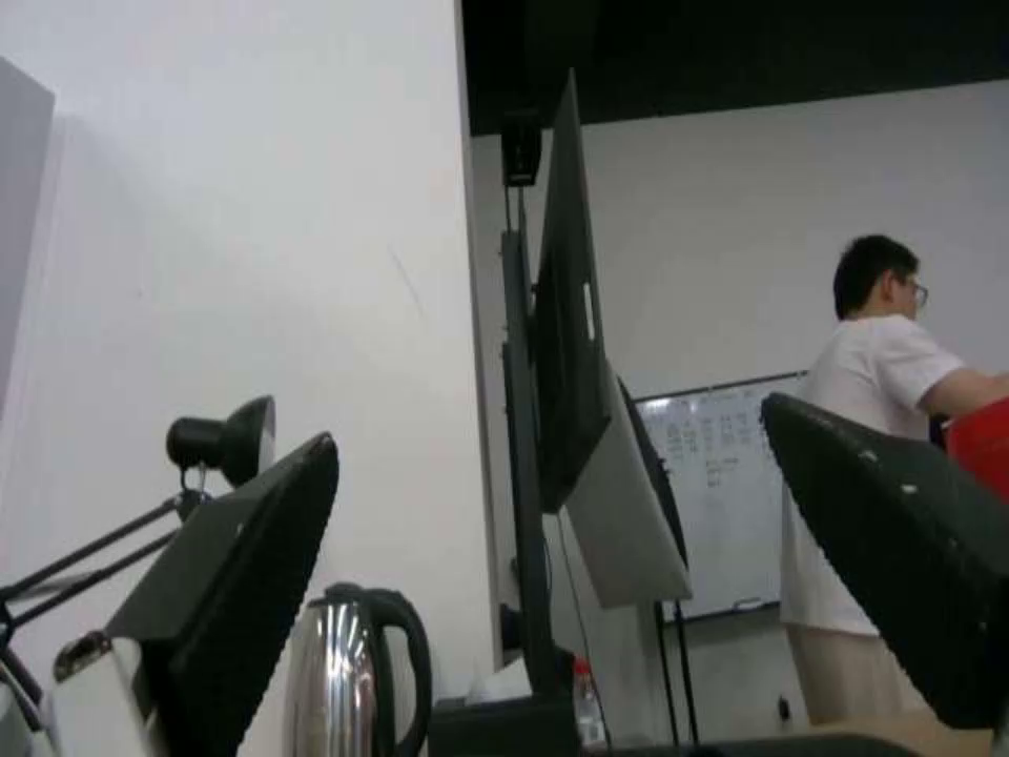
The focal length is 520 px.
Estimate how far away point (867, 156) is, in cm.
348.6
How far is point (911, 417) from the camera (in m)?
1.253
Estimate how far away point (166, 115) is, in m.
1.094
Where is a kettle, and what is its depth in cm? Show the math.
Position in the image: (342, 697)
Opposite edges: (289, 670), (430, 670)
Size in pixels = 430 - 289 = 141 px
True size ≈ 19.8 cm
Depth = focal length * true size / size in pixels = 520 * 19.8 / 141 = 73.0 cm
